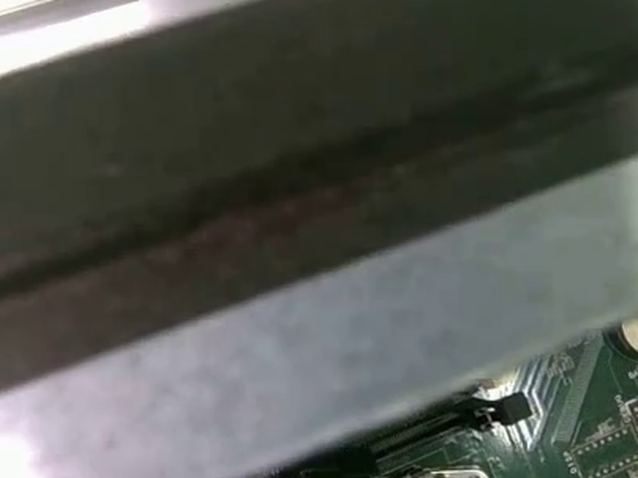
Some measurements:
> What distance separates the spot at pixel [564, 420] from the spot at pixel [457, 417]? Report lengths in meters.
roughly 0.036 m
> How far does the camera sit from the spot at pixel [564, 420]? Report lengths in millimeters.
184 mm or so.
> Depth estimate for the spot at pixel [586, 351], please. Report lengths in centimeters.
It's about 18.8 cm away.
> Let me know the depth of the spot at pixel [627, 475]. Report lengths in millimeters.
It's about 184 mm away.
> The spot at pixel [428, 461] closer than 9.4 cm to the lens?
Nope
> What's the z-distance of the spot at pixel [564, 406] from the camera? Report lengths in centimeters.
Looks like 18.4 cm.
